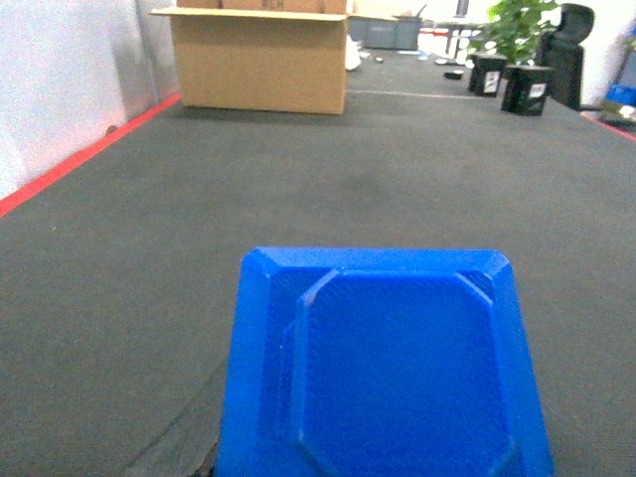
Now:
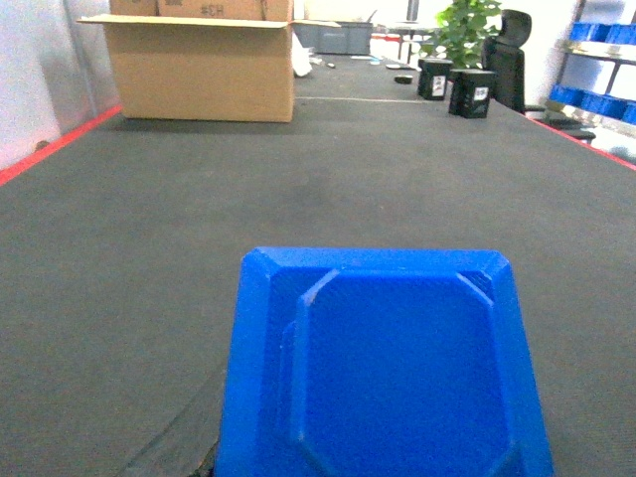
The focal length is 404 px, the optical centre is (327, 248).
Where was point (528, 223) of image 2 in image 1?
[587, 222]
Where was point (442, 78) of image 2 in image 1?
[496, 73]
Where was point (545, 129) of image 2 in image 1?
[604, 129]
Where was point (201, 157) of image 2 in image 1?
[258, 145]
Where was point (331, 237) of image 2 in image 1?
[388, 225]
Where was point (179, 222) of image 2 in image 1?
[242, 205]
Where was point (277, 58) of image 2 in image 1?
[333, 50]
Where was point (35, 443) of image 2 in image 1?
[130, 392]
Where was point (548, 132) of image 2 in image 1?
[607, 132]
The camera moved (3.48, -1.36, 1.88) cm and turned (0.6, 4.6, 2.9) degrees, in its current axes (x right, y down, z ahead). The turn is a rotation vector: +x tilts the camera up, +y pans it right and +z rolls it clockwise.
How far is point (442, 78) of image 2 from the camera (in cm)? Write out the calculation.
In image 1: (496, 73)
Lens distortion: small
With the camera's turn undone = (496, 73) rotated by (-0.6, -4.6, -2.9) degrees = (450, 76)
Shift in x = 450 − 442 = 8 px, too small to triangulate
Estimated depth ≈ 146.8 cm
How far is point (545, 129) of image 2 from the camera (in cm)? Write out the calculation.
In image 1: (604, 129)
Lens distortion: small
With the camera's turn undone = (604, 129) rotated by (-0.6, -4.6, -2.9) degrees = (552, 127)
Shift in x = 552 − 545 = 7 px, too small to triangulate
Estimated depth ≈ 117.1 cm
